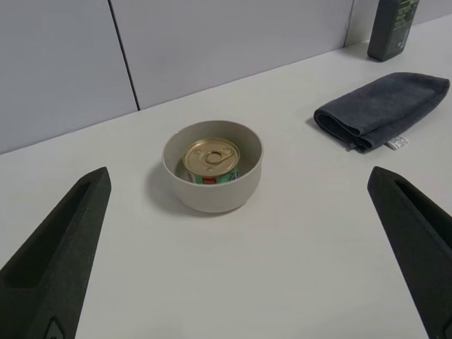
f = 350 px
[request] Starting from the centre of the picture, which direction leads toward the grey cloth seen at <370, 114>, right or left? Format: JSON
[reply] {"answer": "right"}
[request] Between saying the grey cloth seen at <370, 114> is on the photo's right and saying it is on the photo's left, which is accurate, the first or the second? Format: JSON
[reply] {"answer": "the first"}
